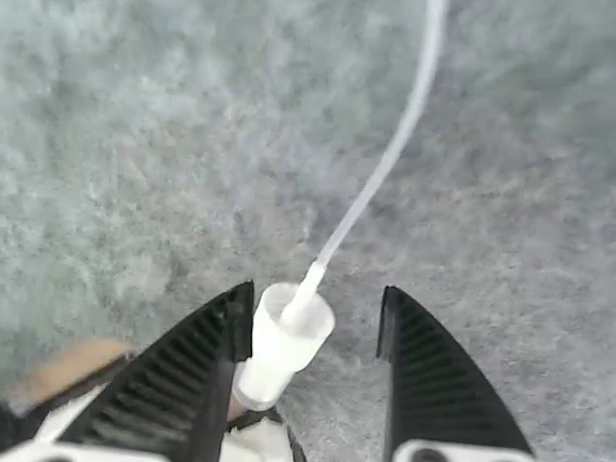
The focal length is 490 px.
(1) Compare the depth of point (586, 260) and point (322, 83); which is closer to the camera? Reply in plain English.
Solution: Point (322, 83) is in front.
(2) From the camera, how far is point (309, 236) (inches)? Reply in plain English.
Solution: I'd estimate 5.8 in.
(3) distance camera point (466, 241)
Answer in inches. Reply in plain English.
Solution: Depth: 5.8 in.
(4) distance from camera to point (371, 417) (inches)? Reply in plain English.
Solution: About 7.2 in from the camera.
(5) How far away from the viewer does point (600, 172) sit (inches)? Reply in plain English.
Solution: 5.4 in.
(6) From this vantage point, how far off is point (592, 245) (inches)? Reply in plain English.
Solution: It's roughly 5.8 in from the lens.
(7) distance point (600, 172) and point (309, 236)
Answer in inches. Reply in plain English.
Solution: roughly 3.3 in
